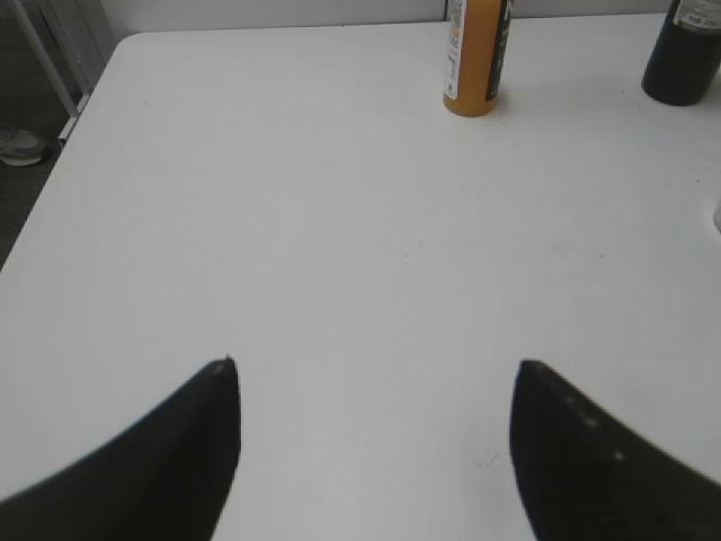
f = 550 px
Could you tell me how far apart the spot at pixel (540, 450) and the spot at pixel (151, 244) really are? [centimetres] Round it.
39 cm

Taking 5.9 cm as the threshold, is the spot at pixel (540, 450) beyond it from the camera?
yes

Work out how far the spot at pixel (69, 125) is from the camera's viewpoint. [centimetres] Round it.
144 cm

